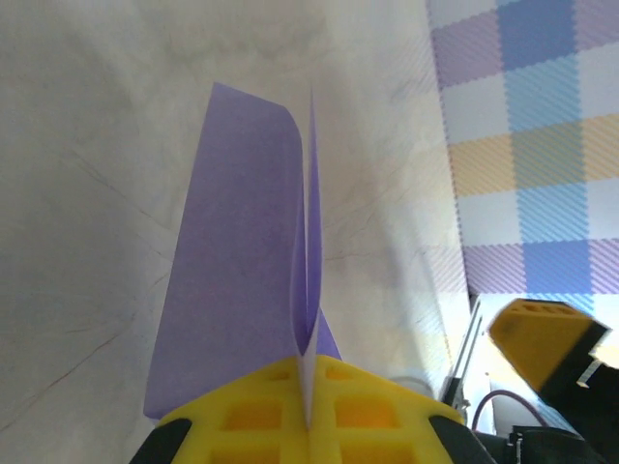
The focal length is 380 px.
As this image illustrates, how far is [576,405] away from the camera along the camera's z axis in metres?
0.233

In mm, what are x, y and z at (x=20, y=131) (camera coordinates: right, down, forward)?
(-82, -29, 109)

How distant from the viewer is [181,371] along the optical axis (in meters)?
0.144

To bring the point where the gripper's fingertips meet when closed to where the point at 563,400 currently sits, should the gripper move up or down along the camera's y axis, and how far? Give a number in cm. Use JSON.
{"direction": "down", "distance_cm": 7.2}

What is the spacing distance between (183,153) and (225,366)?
89 millimetres

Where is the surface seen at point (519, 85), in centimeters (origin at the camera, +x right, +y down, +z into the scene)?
(31.1, -21.3, 54.1)

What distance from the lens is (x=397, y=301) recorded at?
0.344 metres

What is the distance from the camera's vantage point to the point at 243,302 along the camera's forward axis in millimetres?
161

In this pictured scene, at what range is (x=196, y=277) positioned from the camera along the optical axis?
154 millimetres

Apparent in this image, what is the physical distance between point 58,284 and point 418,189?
1.213 ft

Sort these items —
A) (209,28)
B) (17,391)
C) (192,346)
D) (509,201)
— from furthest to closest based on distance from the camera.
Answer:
(509,201), (209,28), (192,346), (17,391)

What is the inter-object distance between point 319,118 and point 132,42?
0.133 metres

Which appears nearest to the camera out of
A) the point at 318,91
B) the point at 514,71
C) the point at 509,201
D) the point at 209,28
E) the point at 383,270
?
the point at 209,28

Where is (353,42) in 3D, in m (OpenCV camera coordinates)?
(0.040, -0.153, 0.302)

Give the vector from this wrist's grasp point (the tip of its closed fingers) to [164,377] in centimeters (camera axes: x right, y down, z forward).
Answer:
(-5.3, 1.8, 4.8)

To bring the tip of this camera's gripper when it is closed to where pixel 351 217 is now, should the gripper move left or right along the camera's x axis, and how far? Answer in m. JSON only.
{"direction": "right", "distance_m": 0.034}

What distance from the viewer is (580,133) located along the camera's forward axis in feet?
1.709

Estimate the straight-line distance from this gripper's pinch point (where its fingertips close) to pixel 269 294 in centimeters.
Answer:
7.6

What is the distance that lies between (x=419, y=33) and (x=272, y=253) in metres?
0.420

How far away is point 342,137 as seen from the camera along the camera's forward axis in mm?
277

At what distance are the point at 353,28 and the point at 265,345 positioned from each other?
26.3cm

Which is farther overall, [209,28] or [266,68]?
[266,68]

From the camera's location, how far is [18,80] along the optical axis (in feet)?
0.358

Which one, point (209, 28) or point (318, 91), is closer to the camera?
point (209, 28)

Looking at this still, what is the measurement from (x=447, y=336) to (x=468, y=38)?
43.2 centimetres

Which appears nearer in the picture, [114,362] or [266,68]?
[114,362]

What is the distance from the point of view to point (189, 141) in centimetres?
15.9
